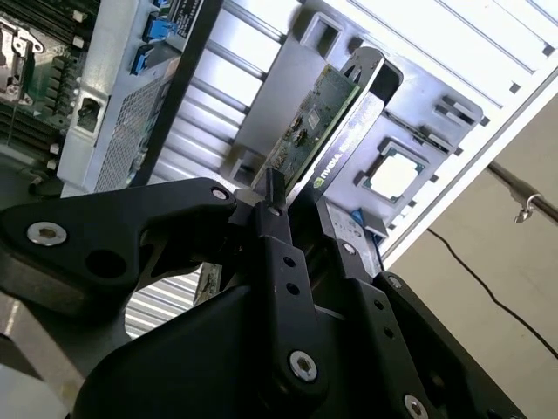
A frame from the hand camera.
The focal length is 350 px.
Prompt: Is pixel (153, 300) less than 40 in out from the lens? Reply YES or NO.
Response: YES

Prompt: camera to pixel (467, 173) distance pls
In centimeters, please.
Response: about 40.1 cm

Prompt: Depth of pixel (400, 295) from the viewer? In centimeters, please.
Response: about 10.5 cm

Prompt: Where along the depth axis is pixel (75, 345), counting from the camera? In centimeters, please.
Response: about 6.1 cm

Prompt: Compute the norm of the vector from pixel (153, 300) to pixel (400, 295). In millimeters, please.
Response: about 479 mm

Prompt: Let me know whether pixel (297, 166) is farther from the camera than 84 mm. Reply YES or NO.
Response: YES

